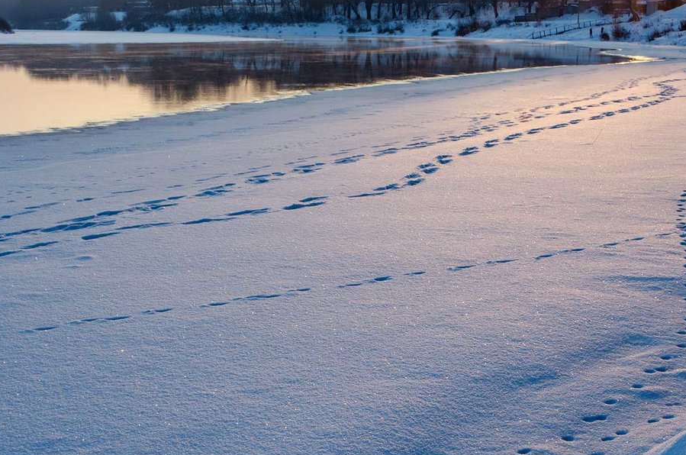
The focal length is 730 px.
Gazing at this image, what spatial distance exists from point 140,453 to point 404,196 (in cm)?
449

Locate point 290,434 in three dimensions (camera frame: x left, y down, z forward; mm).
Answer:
(214, 843, 2980)

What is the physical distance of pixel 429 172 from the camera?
8.08m

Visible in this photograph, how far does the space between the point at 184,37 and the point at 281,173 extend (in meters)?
67.3

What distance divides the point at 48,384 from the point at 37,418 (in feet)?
1.03

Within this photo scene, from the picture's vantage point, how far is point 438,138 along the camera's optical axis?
10.3m

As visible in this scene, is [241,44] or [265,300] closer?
[265,300]

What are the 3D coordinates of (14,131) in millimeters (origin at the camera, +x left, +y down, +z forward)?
(5423, -1588, 12284)

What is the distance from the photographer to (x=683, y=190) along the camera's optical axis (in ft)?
22.4

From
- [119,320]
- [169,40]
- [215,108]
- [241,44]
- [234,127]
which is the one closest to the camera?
[119,320]

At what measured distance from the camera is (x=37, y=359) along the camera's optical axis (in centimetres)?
372

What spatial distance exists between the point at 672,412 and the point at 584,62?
88.9 feet

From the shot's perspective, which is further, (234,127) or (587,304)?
(234,127)

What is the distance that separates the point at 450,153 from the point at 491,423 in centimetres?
638

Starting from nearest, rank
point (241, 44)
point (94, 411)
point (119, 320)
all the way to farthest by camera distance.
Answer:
point (94, 411), point (119, 320), point (241, 44)

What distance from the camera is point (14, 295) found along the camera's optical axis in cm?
461

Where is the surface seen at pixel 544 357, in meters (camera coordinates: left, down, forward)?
(-1.01, 0.65, 3.60)

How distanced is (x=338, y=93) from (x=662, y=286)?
13.6 meters

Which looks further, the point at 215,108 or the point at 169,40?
the point at 169,40

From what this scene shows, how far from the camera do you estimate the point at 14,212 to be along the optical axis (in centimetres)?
670

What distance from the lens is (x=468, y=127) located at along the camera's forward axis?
11278 millimetres

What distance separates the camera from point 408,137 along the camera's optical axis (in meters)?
10.5

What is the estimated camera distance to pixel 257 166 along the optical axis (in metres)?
8.59
